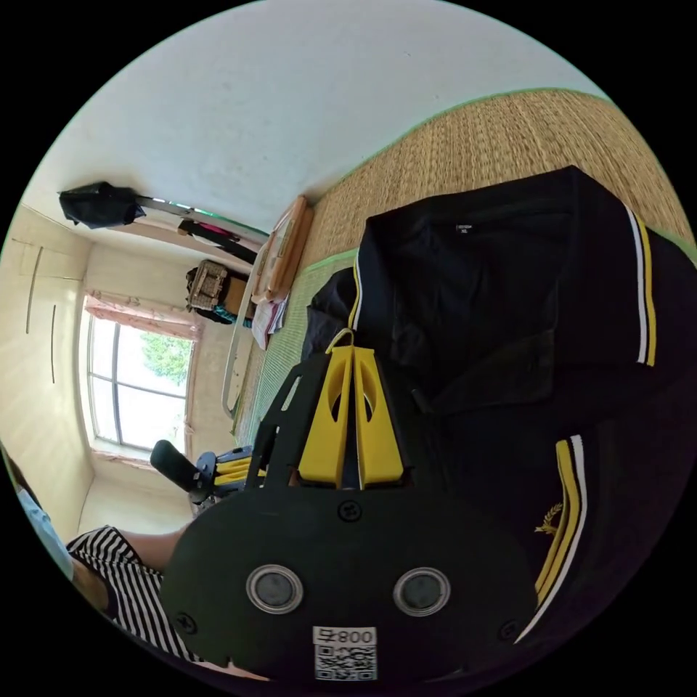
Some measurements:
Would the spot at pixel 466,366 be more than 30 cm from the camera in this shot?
no

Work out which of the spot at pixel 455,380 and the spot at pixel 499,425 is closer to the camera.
spot at pixel 499,425

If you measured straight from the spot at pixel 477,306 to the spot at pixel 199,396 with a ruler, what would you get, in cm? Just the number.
358.7

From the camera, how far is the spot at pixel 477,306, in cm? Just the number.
13.1

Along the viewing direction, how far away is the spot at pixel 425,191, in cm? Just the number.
19.6

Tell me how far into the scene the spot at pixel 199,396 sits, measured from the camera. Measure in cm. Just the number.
264.0

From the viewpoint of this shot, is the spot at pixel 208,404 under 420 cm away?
yes

